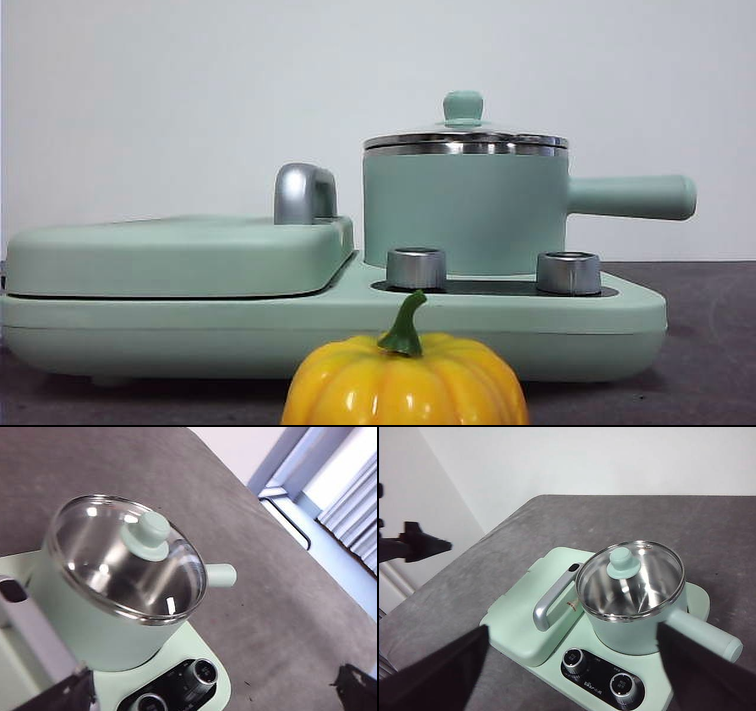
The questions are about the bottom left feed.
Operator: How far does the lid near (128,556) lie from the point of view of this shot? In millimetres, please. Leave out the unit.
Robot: 355
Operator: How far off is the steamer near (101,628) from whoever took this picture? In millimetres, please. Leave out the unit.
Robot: 332
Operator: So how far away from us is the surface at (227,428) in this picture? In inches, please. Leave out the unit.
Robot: 50.6
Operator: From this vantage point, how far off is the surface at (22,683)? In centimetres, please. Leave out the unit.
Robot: 29.6
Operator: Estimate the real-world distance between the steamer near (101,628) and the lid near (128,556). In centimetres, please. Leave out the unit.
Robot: 6.9
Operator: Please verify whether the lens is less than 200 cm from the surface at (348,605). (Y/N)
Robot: Y.
